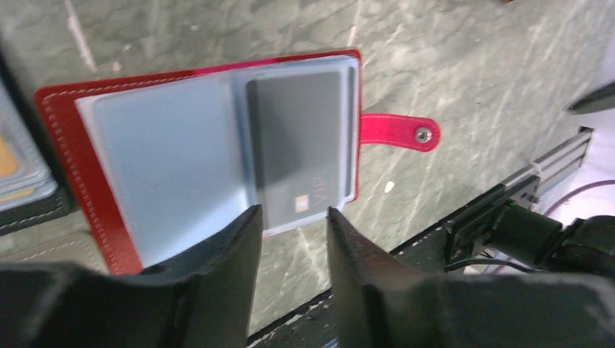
Is 2 centimetres of forward travel too little to carry the fingertips to the point where they line up with the red card holder at (61, 125)?
Answer: no
Would moving right or moving left take the gripper away from the red card holder at (61, 125)?
Answer: right
which direction does the dark grey credit card at (296, 142) need to be dragged to reach the red card holder at (61, 125), right or left?
Answer: left
